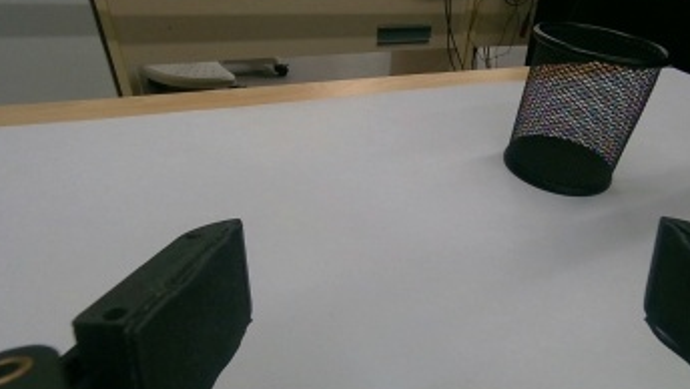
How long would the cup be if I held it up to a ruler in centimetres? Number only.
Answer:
12.2
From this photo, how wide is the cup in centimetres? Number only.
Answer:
7.5
